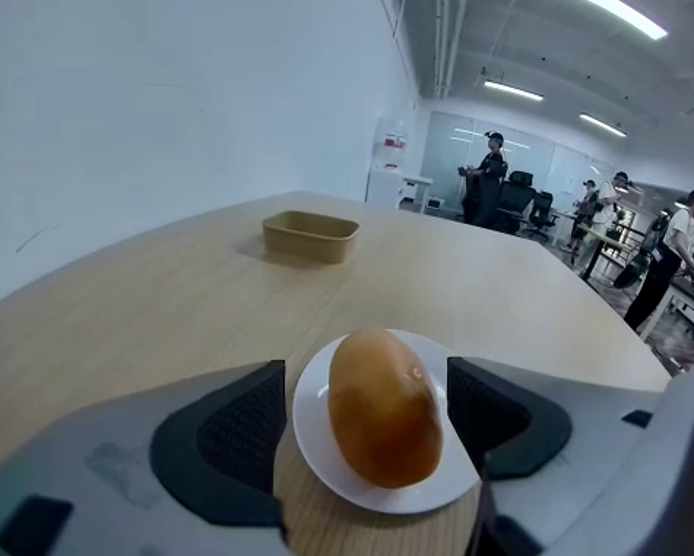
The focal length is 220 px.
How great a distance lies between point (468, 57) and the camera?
8.382ft

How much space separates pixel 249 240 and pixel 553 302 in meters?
0.575

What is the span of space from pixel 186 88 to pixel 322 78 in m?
0.644

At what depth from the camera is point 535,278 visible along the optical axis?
0.380 metres

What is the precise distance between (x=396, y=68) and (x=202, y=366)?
2.635 metres

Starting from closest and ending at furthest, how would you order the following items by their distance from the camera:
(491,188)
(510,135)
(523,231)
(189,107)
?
(189,107) < (491,188) < (510,135) < (523,231)

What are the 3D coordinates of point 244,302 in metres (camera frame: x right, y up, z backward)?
(-0.120, -0.030, -0.251)

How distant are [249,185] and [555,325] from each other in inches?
31.72

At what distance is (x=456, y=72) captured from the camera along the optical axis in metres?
2.939

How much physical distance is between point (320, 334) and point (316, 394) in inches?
2.82

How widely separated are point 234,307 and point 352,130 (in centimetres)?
135.4

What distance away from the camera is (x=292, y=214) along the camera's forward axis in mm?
431

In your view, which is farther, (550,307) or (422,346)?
(550,307)

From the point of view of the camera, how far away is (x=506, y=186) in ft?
7.253

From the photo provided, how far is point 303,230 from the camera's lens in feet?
1.448

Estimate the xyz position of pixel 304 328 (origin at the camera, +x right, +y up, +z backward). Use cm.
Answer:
(-4.4, -5.3, -22.8)

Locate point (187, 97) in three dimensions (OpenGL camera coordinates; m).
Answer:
(-0.355, 0.374, -0.330)

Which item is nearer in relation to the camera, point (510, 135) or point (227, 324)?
point (227, 324)

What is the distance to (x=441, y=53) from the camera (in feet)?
6.448

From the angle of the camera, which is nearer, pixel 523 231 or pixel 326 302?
pixel 326 302

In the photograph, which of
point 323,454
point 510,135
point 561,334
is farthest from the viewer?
point 510,135

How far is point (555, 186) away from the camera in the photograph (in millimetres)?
3170

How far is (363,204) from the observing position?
2.598ft
